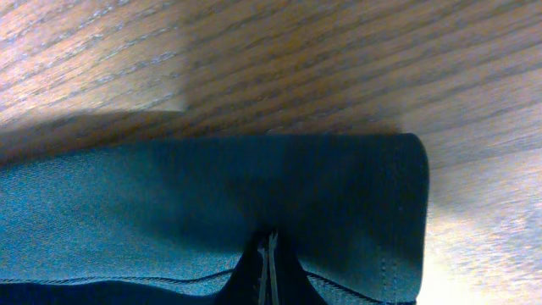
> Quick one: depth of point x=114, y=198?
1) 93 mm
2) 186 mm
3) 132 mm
1
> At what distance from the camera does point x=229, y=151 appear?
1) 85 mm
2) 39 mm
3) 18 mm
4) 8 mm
1
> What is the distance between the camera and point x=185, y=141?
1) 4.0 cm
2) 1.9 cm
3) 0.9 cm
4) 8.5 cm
4
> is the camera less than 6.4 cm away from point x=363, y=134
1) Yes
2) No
2
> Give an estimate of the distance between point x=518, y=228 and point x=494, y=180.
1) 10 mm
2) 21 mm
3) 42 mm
2
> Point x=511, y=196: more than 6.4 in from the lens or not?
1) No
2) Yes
1
